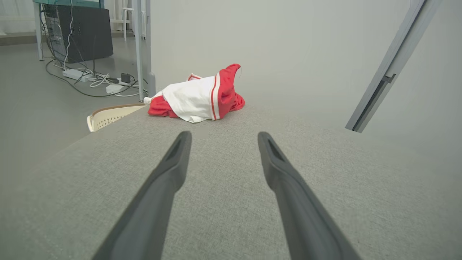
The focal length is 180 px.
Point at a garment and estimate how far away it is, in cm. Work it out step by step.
Position in the image: (199, 99)
Edges: (149, 109), (234, 89)
Apparent span = √((234 − 149)² + (109 − 89)²) = 87 px
Physical span ≈ 17.6 cm
Depth = focal length × physical span / apparent span = 180 × 17.6 / 87 = 36.4 cm
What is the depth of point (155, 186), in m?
0.068
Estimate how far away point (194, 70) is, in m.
0.857
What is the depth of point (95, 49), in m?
1.710
